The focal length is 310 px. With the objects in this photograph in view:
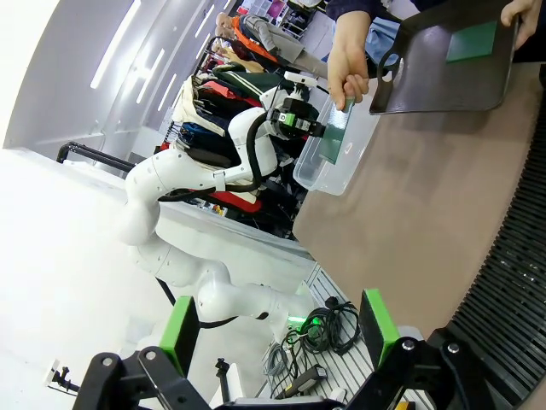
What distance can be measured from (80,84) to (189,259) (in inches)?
101.61

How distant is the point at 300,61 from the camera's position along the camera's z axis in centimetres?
310.3

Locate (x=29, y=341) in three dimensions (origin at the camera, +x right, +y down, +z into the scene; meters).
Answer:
(-2.091, 1.104, 1.861)

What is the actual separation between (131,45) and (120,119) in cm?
142.4

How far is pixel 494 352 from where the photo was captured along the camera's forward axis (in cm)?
29.7

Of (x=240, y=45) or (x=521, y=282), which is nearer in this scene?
(x=521, y=282)

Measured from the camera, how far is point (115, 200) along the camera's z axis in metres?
1.779

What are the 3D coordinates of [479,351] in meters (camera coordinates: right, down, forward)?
(0.277, 0.187, 0.317)

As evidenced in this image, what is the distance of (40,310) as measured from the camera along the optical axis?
5.989 feet

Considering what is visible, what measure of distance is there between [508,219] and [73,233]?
2.193 meters

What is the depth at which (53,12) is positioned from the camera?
1.309 metres

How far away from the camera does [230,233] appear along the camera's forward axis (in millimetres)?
2141

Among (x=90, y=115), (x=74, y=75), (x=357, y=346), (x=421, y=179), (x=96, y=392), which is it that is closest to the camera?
(x=96, y=392)

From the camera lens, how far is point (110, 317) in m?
1.964

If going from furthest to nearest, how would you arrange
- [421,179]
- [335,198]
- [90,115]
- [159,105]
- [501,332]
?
[159,105]
[90,115]
[335,198]
[421,179]
[501,332]

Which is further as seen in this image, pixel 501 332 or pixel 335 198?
pixel 335 198

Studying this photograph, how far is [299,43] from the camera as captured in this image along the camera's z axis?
2.984 m

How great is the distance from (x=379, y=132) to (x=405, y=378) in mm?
790

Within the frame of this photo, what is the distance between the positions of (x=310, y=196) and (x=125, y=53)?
3422mm

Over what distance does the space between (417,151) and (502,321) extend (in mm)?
422

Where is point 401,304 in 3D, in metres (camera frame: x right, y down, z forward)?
(0.237, 0.171, 0.520)

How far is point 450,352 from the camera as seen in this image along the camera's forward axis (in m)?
0.098

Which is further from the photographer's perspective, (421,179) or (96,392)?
(421,179)
